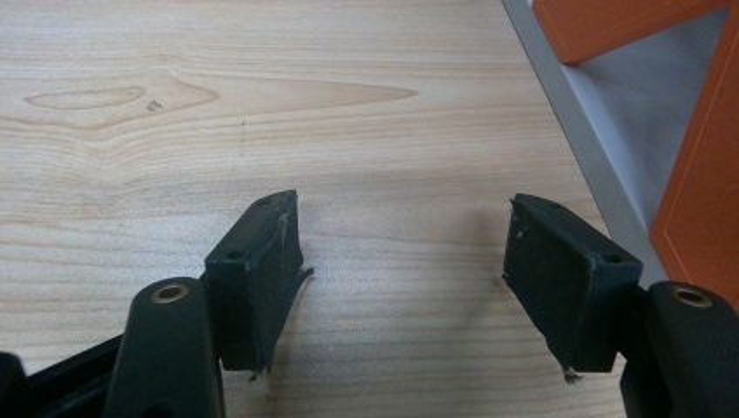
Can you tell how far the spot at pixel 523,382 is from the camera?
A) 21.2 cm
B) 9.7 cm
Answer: B
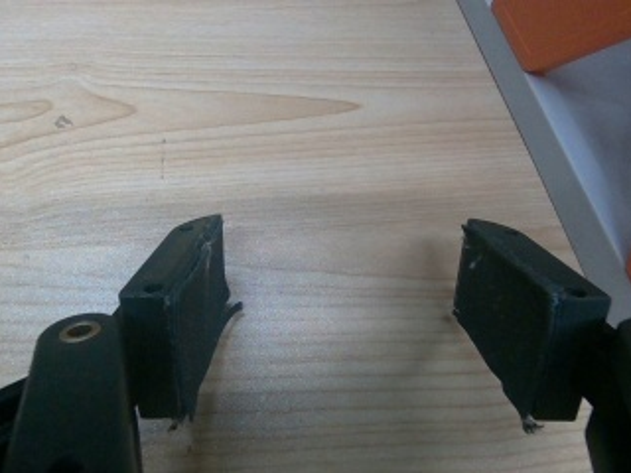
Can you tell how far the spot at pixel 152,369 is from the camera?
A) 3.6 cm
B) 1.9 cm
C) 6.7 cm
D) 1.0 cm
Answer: C
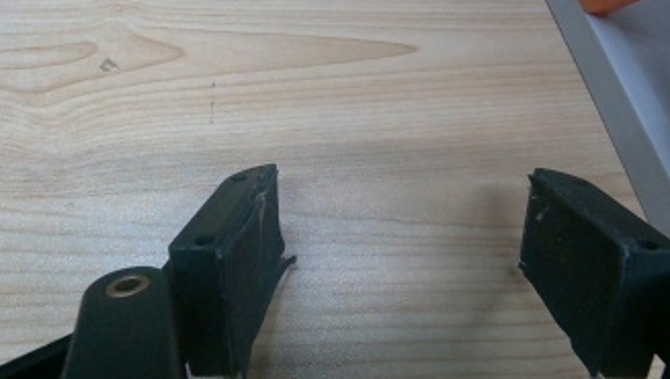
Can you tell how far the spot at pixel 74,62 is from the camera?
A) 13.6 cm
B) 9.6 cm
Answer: A
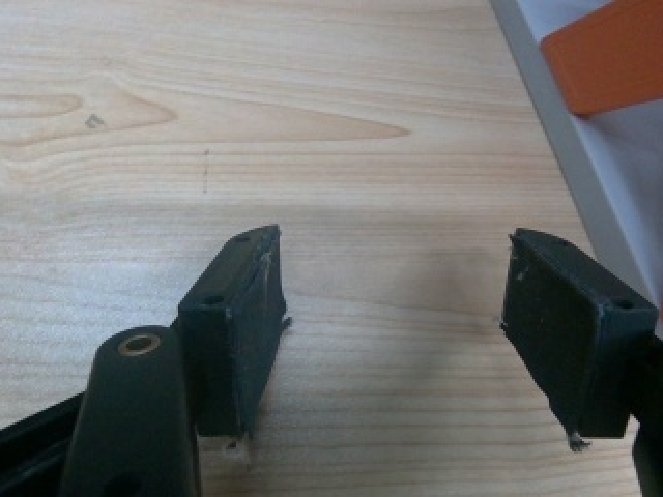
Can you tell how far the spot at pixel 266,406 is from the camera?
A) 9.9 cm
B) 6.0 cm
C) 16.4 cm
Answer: A
